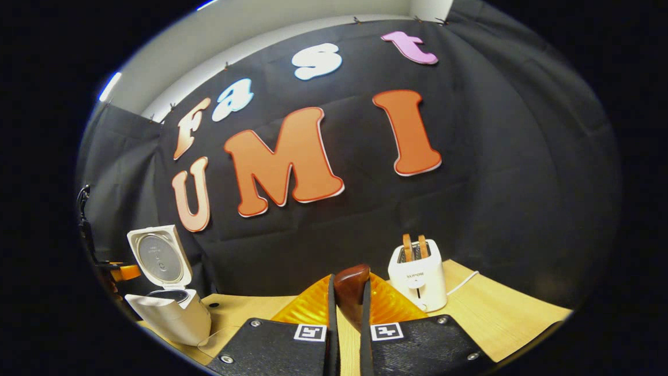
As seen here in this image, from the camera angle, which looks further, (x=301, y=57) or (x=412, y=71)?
(x=301, y=57)

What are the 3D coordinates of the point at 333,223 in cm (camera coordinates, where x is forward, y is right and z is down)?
(52.9, -0.3, 11.6)

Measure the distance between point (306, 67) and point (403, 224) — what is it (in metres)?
0.72

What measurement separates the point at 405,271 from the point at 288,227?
364 millimetres

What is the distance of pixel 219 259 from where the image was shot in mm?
566

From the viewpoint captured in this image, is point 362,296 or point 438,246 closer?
point 362,296

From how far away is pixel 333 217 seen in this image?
528 millimetres

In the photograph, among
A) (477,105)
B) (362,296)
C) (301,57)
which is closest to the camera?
(362,296)

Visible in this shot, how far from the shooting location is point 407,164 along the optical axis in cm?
49.6

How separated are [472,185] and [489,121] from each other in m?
0.27

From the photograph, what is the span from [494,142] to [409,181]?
0.35m

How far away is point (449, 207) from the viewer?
1.605 feet

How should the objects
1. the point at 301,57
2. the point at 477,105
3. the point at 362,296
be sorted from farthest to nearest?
1. the point at 301,57
2. the point at 477,105
3. the point at 362,296

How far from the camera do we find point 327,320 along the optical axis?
73 millimetres

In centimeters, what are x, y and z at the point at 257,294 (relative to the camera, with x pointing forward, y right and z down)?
(57.4, -31.3, 47.3)

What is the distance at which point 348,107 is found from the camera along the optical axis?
1.705ft

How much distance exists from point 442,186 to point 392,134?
0.23m

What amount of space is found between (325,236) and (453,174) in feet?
1.47

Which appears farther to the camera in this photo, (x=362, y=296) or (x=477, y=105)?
(x=477, y=105)

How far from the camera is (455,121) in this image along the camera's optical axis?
18.52 inches

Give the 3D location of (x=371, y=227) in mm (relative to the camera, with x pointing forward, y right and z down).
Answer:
(520, 108, 132)

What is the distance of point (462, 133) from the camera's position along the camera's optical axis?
0.47 m

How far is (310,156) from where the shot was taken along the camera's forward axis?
0.53 meters
